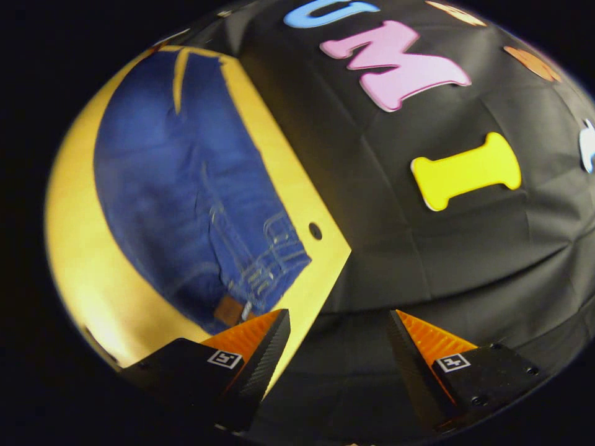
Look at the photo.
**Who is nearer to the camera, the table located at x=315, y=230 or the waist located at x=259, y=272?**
the waist

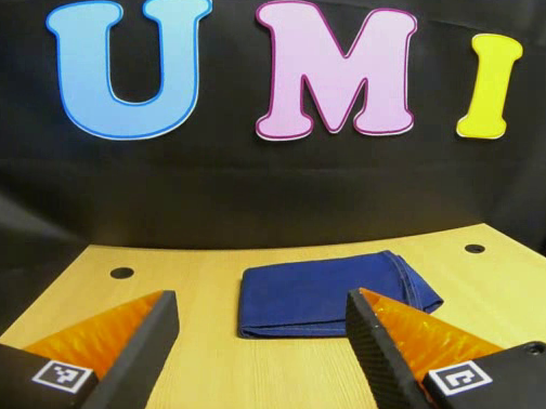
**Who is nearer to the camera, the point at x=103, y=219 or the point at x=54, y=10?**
the point at x=54, y=10

